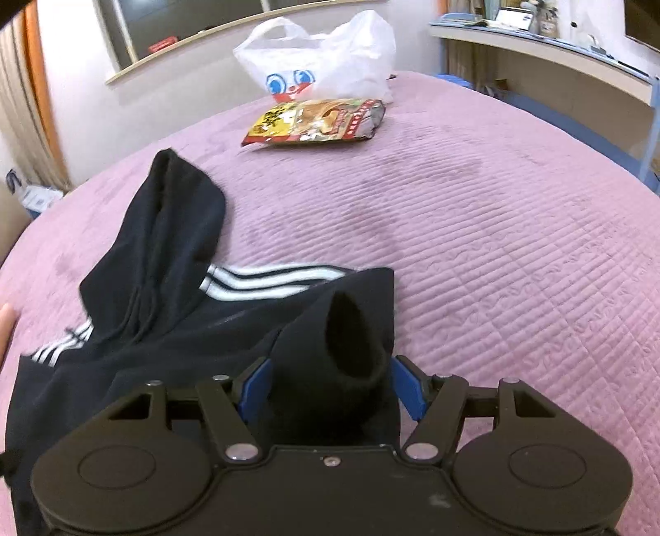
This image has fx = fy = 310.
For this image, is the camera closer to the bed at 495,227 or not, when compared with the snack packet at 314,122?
yes

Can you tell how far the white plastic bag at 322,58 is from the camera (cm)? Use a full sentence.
Seen from the camera, the white plastic bag at 322,58 lies at a depth of 68.2cm.

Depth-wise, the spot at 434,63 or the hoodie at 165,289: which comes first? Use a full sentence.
Between the spot at 434,63 and the hoodie at 165,289, the one that comes first in depth is the hoodie at 165,289.

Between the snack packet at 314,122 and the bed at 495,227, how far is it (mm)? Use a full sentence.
The Euclidean distance from the bed at 495,227 to the snack packet at 314,122 measures 383mm.

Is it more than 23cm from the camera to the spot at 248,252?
yes

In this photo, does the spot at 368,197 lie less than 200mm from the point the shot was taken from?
no

